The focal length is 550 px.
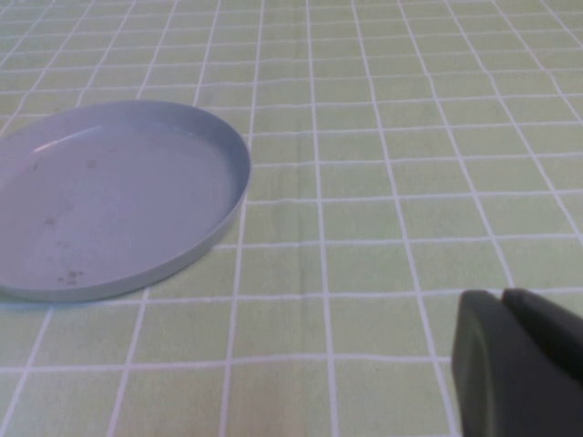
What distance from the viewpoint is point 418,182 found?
1.226 ft

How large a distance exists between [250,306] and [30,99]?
0.999ft

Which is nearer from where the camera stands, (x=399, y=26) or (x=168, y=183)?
(x=168, y=183)

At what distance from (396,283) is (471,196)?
95 mm

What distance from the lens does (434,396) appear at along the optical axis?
25.5cm

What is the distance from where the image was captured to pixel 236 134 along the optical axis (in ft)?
1.333

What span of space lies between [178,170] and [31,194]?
0.097m

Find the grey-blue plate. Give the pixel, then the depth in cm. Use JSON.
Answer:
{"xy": [110, 195], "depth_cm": 37.0}

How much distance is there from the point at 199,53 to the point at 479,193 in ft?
1.009

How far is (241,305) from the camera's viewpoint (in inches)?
11.75

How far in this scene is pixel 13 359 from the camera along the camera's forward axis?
27.8 cm

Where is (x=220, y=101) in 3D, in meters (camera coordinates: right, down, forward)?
(-0.057, -0.108, 0.463)

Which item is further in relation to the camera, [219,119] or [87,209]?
[219,119]

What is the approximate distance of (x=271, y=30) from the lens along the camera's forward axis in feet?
1.865

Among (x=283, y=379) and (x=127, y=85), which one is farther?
(x=127, y=85)

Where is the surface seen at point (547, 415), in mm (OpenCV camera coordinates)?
(32, 23, 70)

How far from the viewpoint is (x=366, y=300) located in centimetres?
29.8

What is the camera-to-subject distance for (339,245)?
331mm
